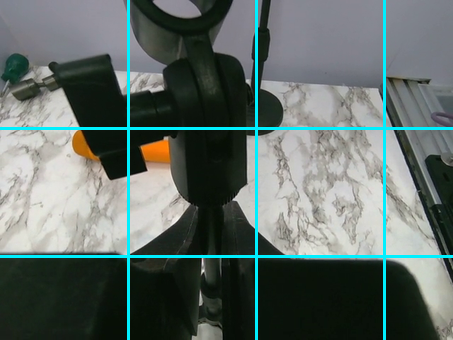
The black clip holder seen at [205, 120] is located 79 mm from the end effector's fingertips.
